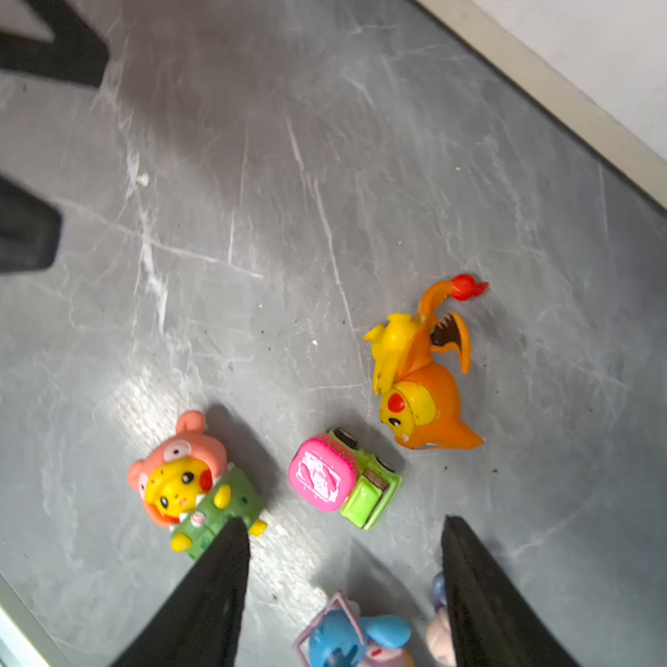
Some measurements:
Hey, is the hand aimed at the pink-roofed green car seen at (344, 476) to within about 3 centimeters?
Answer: no
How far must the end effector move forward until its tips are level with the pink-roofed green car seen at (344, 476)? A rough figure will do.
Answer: 6 centimeters
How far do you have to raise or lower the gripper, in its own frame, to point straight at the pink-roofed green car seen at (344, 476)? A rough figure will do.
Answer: down by 4 centimeters
